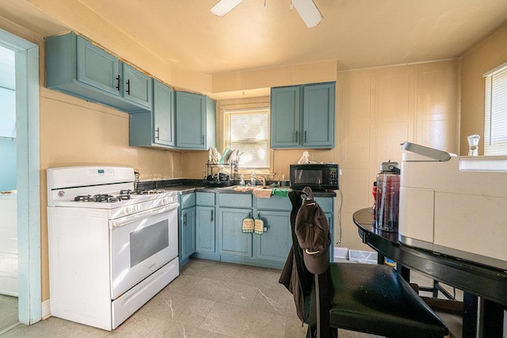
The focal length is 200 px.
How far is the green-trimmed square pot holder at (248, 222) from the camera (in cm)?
241.2
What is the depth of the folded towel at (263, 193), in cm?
235.5
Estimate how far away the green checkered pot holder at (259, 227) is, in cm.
237.9
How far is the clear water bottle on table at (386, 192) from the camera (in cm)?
104.0
